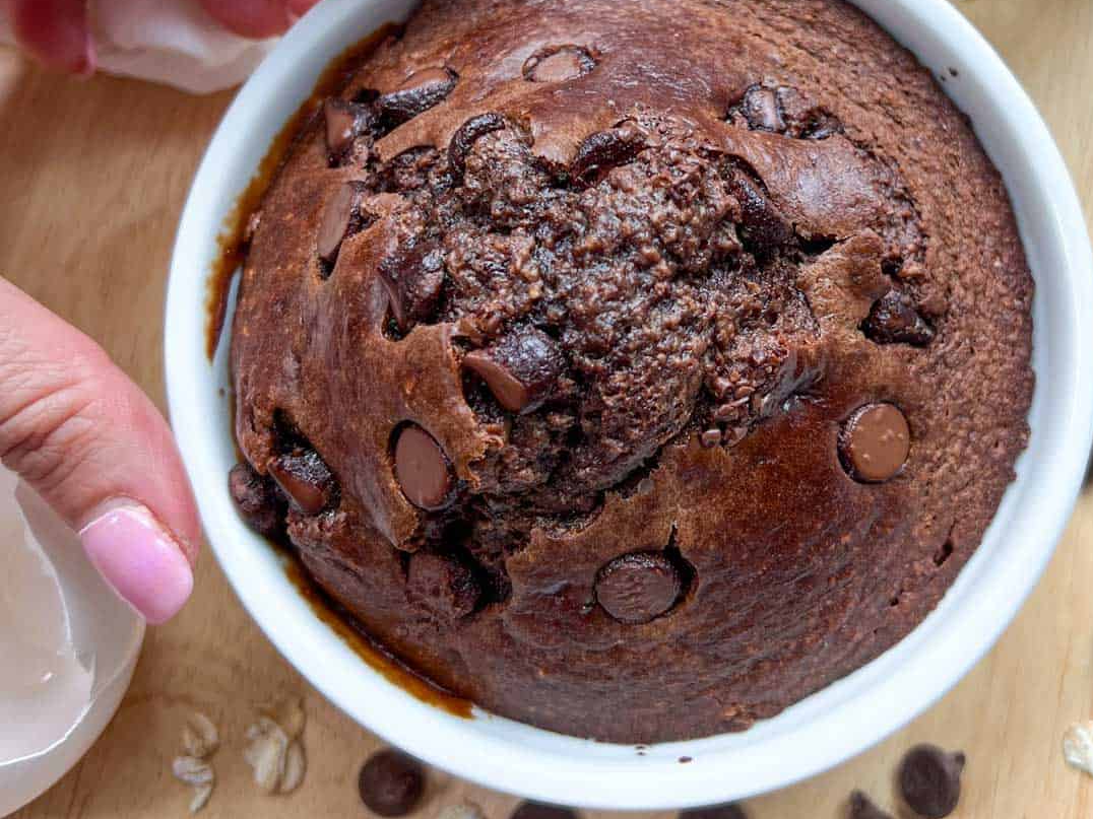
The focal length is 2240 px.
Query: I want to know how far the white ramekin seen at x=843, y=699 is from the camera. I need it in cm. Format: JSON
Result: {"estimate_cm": 25.6}
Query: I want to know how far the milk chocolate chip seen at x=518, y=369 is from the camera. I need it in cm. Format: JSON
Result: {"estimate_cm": 22.7}
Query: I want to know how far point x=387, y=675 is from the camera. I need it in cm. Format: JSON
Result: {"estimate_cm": 25.9}
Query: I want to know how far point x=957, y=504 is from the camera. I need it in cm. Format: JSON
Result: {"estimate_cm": 25.6}
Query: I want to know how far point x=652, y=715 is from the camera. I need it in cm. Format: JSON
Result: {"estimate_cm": 25.7}
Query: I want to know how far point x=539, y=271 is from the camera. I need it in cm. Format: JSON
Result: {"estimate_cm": 23.2}
